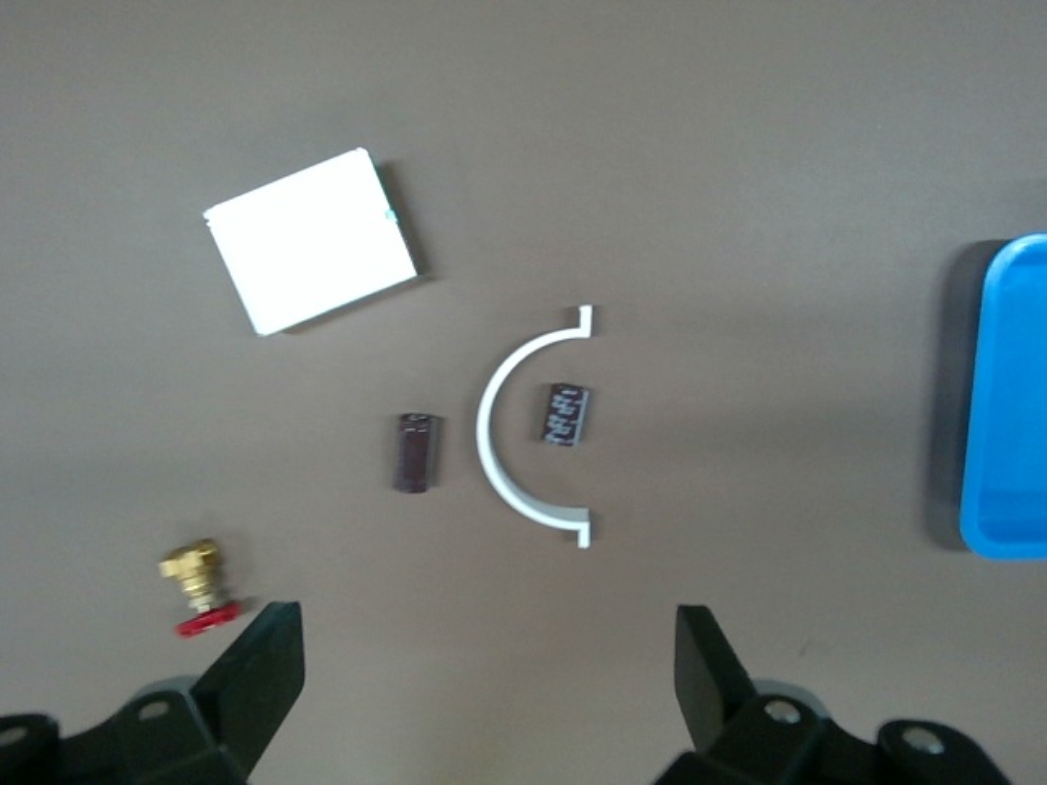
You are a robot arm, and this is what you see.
What distance separates the tray from the camera?
Depth: 52.7 centimeters.

Tell me how far into the scene the capacitor sits, measured from the camera.
Maybe 50.7 centimeters.

Please check if the capacitor's width goes beyond 1 centimeter. True or false?
true

